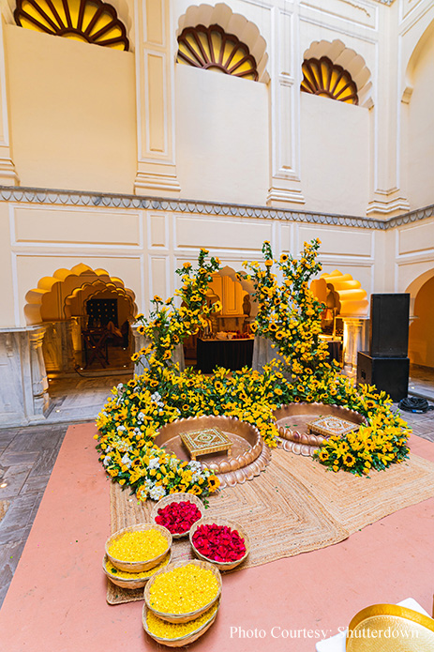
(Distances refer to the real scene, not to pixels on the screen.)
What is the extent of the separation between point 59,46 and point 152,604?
7.05 metres

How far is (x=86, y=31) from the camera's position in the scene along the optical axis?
17.6 ft

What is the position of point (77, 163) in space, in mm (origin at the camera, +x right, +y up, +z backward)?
(-2271, 2637, -5020)

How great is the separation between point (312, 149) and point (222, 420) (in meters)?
5.65

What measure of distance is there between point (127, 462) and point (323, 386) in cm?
296

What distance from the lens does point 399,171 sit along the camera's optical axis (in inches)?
257

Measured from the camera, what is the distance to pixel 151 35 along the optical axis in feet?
17.0

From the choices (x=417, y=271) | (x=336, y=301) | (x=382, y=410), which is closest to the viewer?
(x=382, y=410)

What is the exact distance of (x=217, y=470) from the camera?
2992mm

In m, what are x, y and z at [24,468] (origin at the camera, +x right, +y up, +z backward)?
(-2.16, -1.60, -3.47)

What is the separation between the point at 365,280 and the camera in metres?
6.66

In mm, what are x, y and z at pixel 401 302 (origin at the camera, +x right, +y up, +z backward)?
(3274, 415, -5473)

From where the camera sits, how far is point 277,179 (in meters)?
5.92

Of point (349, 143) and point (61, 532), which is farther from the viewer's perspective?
point (349, 143)

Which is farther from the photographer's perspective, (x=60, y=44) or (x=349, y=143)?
(x=349, y=143)

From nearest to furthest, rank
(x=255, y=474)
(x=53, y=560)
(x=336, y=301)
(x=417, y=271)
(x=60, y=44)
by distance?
(x=53, y=560)
(x=255, y=474)
(x=60, y=44)
(x=417, y=271)
(x=336, y=301)

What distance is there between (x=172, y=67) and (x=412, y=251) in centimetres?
558

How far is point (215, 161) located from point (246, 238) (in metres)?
1.53

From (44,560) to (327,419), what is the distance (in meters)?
3.11

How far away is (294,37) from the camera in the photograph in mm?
5957

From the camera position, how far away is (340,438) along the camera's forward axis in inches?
133

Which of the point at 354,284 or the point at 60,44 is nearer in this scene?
the point at 60,44

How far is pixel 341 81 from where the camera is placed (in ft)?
22.6
